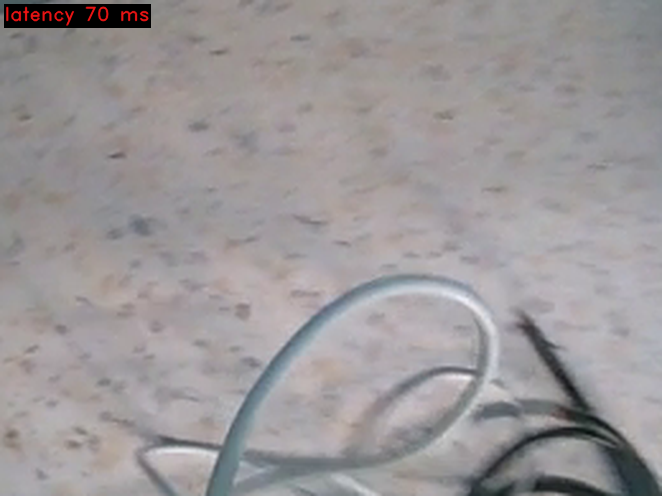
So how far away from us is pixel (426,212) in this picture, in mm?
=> 242 mm.
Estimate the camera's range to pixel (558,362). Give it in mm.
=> Depth: 255 mm.
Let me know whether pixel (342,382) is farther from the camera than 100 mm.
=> yep
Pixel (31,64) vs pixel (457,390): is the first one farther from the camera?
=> nope
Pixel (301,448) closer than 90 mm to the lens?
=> nope
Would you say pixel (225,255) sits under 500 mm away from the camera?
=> yep
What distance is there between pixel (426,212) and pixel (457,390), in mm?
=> I get 43 mm.
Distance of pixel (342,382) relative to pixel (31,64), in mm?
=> roughly 98 mm
